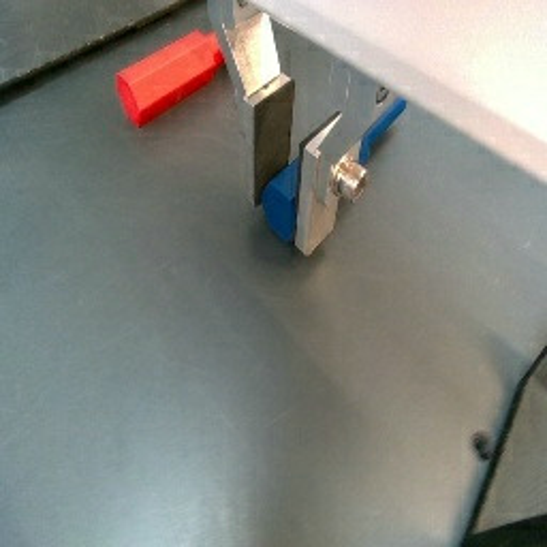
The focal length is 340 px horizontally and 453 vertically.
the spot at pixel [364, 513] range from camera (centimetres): 10.5
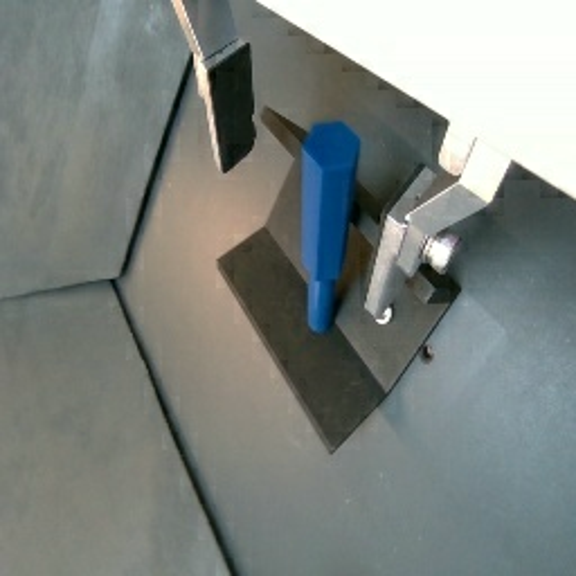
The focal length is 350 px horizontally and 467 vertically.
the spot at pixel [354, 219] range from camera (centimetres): 16.2
